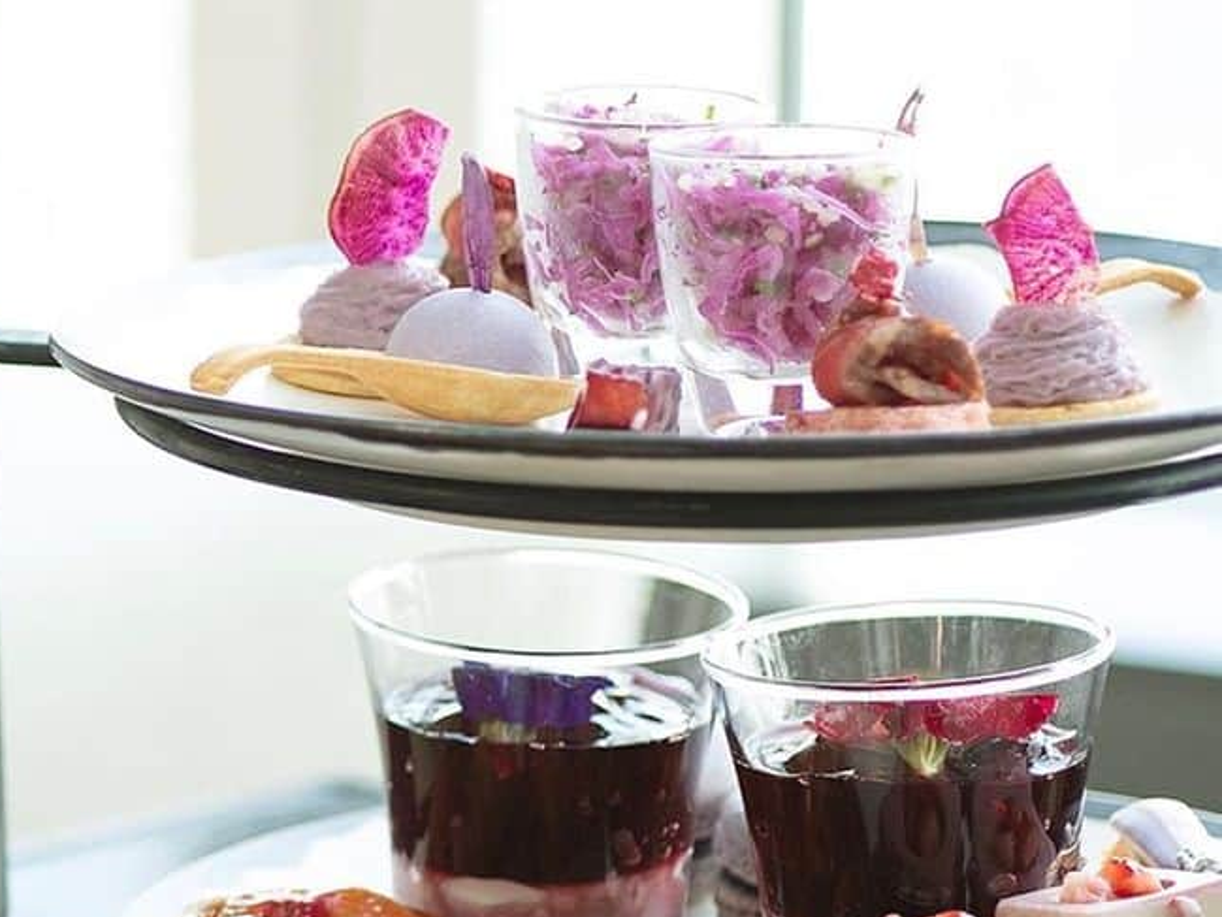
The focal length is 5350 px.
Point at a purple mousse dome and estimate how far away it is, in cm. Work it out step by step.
Position in the image: (1057, 356)
Endpoints: (976, 349), (1136, 360)
Apparent size = √((1136 - 976)² + (360 - 349)²) = 160 px
True size ≈ 2.7 cm
Depth = focal length · true size / apparent size = 5350 · 2.7 / 160 = 90.3 cm
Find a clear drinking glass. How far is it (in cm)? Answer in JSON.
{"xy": [541, 739], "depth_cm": 93.7}
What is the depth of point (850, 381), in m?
0.872
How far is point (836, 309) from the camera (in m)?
0.897
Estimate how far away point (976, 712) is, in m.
0.912
